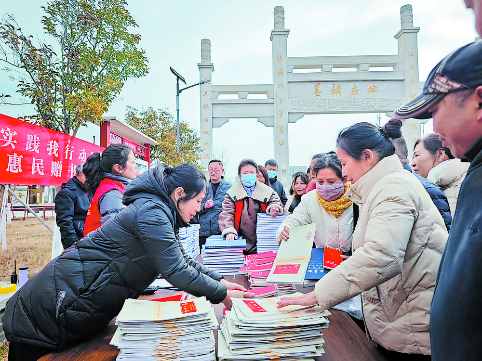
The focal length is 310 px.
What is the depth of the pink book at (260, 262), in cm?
171.6
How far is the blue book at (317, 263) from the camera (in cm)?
154.9
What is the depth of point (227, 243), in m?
1.784
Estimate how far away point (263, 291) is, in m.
1.273
